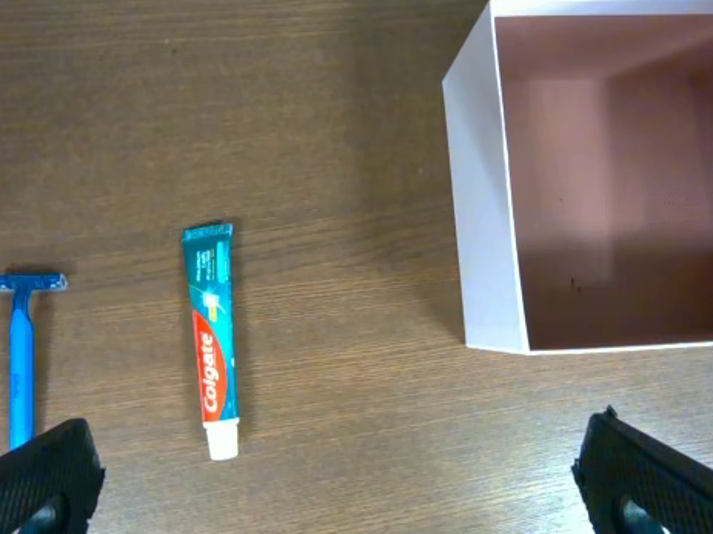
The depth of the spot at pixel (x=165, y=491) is 0.305 m.
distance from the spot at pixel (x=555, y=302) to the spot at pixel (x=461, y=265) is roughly 0.071 m
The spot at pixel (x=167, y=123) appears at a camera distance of 0.335 m.
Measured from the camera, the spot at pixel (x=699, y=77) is 0.369 m away.
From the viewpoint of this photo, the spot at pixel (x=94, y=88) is 0.333 m away.
